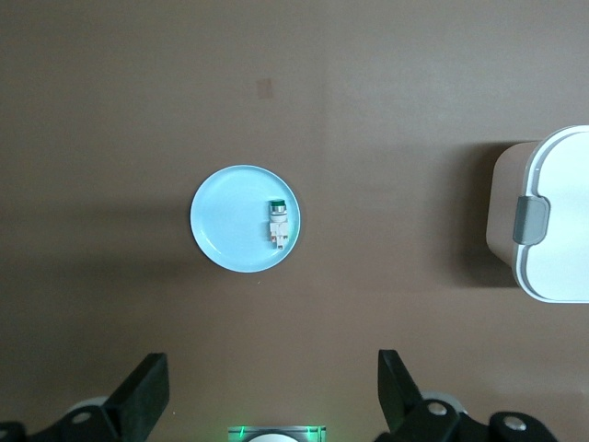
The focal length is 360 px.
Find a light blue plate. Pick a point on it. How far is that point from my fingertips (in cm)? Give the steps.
Where the fingertips would meet: at (275, 359), depth ~ 16.4 cm
Light blue plate: at (230, 211), depth ~ 60.8 cm
Ahead = object depth - fingertip depth = 60.8 - 16.4 = 44.4 cm
Right of the fingertips ~ -10.4 cm
Down from the fingertips ~ -8.5 cm
Distance = sqrt(ahead**2 + right**2 + down**2) = sqrt(44.4**2 + (-10.4)**2 + (-8.5)**2) = 46.4 cm
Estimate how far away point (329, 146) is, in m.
0.588
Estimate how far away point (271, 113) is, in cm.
57.6
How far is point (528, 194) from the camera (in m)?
0.461
